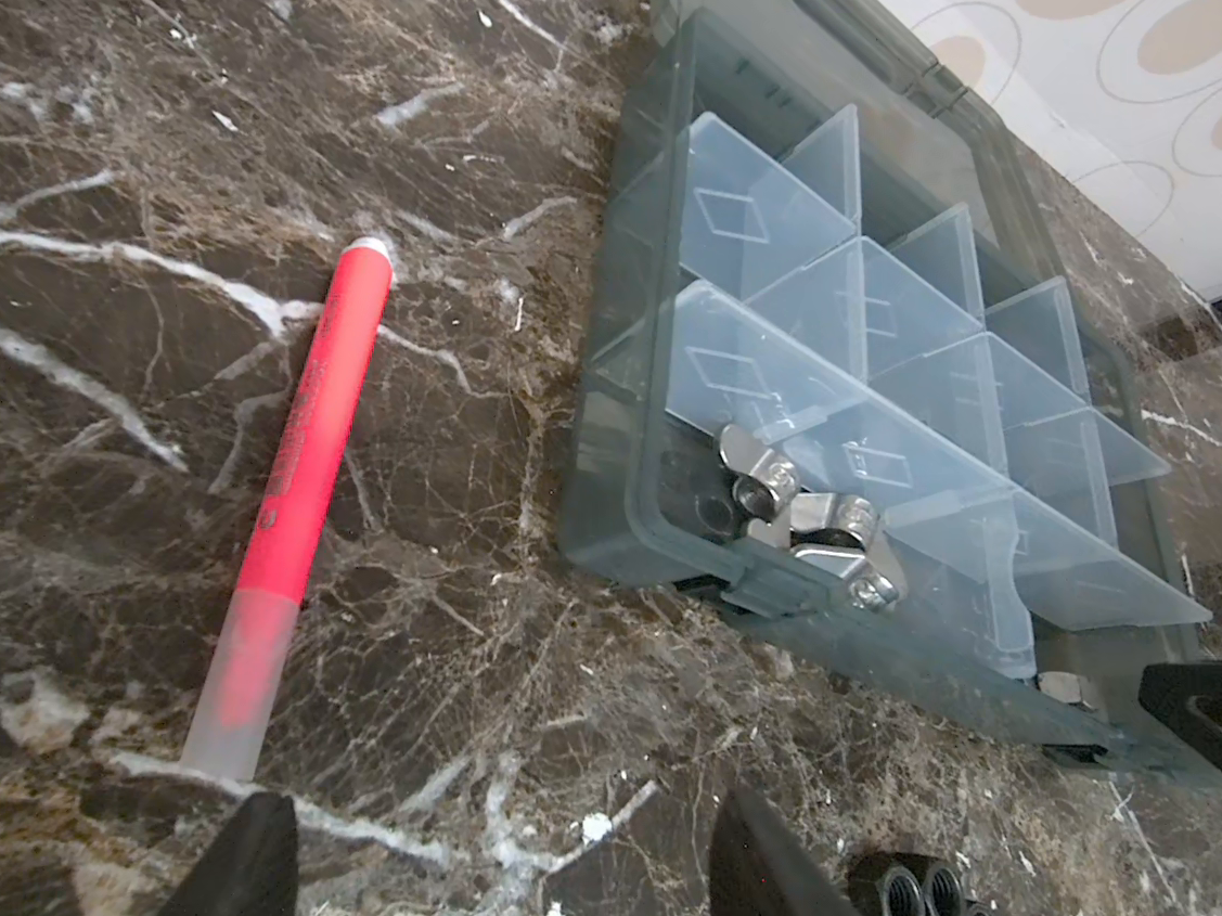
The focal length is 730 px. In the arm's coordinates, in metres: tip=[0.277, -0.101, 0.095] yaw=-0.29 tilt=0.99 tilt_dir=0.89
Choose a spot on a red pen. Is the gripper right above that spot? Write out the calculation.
Red pen: pixel (230, 723)
Where the gripper would land: (294, 812)
Offset right in the image ≈ -0.018 m
Offset up in the image ≈ 0.016 m
Image right, in the arm's axes = (cos(yaw), sin(yaw)) = (cos(-0.29), sin(-0.29)) = (0.958, -0.286)
Image up, in the arm's axes = (-sin(yaw), cos(yaw)) = (0.286, 0.958)
Move = offset right × image right + offset up × image up = -0.018 × (0.958, -0.286) + 0.016 × (0.286, 0.958) = (-0.013, 0.020) m
Goal = tip + move = (0.277, -0.101) + (-0.013, 0.020) = (0.264, -0.081) m
Distance to move = √((-0.013)² + 0.020²) = 0.024 m
Lined up (within 0.02 m)? 0.024 ≥ 0.02, so no
